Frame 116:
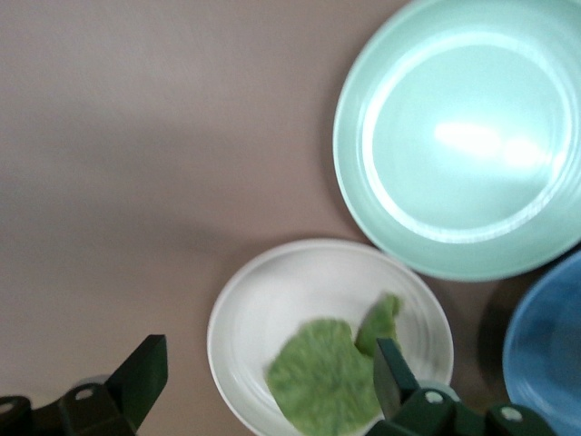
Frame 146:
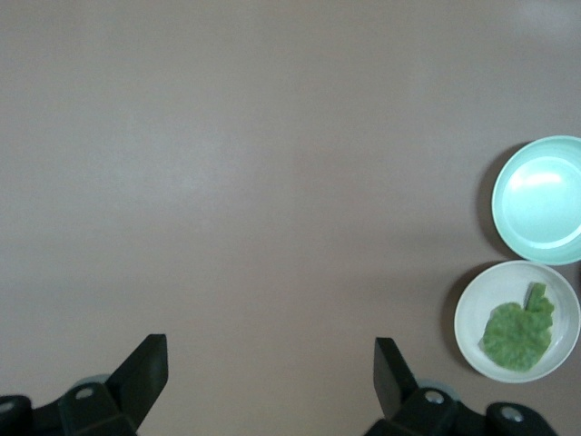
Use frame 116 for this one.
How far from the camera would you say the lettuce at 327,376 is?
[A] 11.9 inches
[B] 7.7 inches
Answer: [A] 11.9 inches
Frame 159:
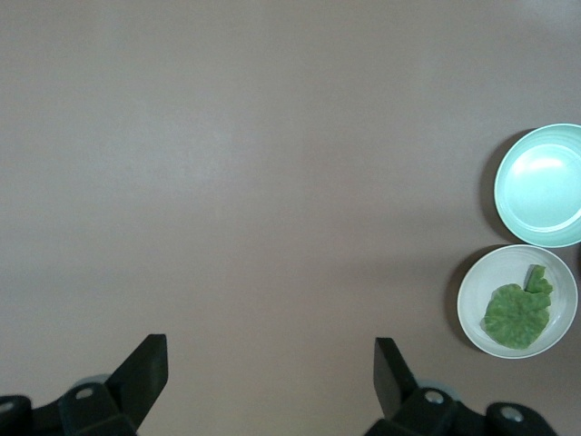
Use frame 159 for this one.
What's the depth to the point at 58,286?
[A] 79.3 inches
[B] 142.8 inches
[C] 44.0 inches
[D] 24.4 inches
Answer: [D] 24.4 inches
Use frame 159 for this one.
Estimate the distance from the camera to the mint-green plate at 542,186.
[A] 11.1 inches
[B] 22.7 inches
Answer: [B] 22.7 inches
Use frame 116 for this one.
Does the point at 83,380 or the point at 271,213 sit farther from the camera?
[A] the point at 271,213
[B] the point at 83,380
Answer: [B] the point at 83,380
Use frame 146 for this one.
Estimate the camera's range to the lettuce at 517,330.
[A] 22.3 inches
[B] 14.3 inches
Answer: [A] 22.3 inches
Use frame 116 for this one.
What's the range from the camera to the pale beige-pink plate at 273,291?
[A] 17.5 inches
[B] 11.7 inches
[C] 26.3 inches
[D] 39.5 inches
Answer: [B] 11.7 inches
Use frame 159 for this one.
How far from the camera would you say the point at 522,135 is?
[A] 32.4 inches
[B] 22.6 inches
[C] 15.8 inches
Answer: [B] 22.6 inches
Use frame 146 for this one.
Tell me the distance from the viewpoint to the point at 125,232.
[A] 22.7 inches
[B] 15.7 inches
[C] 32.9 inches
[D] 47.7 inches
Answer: [A] 22.7 inches
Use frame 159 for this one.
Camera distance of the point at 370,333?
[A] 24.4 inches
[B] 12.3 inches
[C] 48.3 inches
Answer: [A] 24.4 inches
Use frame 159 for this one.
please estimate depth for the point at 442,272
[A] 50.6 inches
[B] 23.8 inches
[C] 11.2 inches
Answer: [B] 23.8 inches
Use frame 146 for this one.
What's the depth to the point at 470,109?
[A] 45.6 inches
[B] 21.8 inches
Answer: [B] 21.8 inches
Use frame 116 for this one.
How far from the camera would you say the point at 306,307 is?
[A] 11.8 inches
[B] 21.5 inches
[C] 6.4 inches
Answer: [A] 11.8 inches
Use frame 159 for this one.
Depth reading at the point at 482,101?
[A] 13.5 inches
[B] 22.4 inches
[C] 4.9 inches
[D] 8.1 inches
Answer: [B] 22.4 inches
